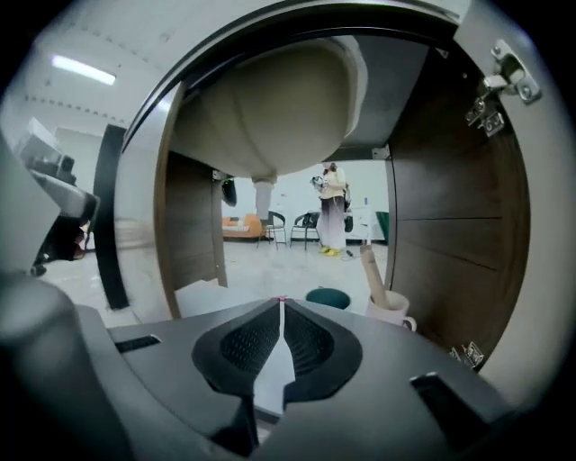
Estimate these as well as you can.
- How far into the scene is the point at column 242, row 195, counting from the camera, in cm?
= 367.3
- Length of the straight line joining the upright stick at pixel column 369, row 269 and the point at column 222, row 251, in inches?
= 25.1
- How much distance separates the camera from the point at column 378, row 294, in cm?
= 23.8
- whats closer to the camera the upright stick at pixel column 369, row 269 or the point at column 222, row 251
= upright stick at pixel column 369, row 269
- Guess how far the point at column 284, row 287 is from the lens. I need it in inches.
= 39.1
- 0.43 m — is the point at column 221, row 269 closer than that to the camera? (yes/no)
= no
